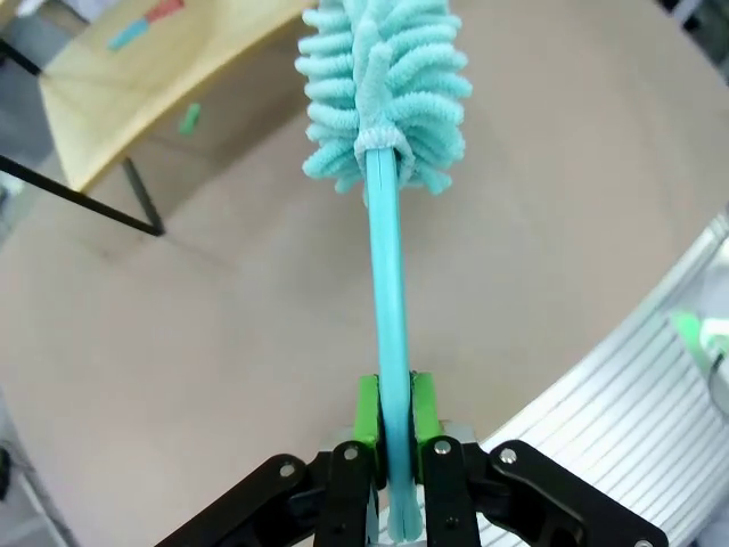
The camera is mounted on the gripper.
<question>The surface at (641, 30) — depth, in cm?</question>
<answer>44</answer>
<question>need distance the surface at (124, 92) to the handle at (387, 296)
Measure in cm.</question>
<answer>33</answer>
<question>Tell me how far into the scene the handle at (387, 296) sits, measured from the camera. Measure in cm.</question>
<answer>13</answer>
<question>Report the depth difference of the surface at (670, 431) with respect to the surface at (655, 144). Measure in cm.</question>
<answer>9</answer>
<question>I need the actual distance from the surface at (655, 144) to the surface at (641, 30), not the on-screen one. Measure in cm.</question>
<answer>20</answer>
